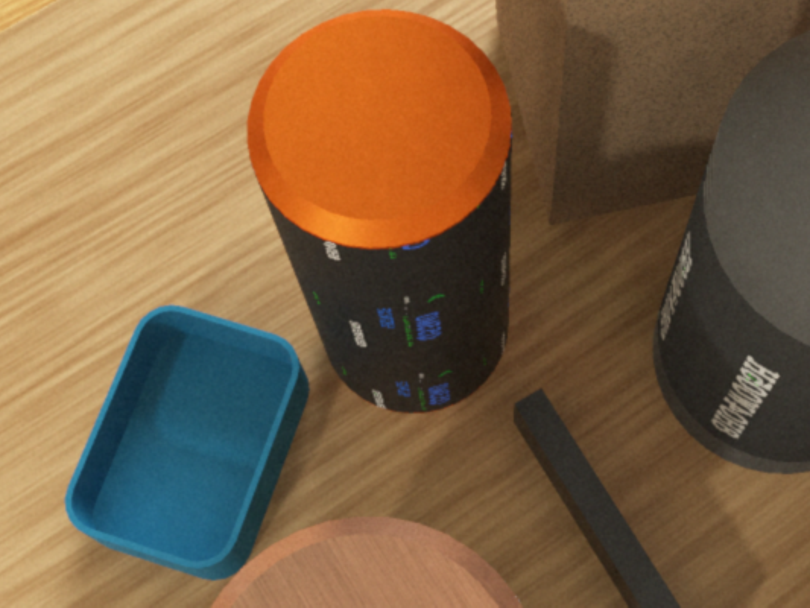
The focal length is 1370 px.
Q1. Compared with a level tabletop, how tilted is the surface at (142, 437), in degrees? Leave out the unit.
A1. 0

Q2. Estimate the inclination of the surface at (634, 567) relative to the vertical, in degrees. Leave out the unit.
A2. 90

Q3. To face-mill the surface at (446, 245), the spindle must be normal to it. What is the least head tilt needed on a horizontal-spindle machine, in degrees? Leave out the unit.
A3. 0

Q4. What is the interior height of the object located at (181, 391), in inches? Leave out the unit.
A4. 0.8

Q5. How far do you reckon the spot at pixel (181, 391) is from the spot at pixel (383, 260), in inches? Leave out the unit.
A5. 5.5

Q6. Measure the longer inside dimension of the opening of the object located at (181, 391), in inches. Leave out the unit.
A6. 2.4

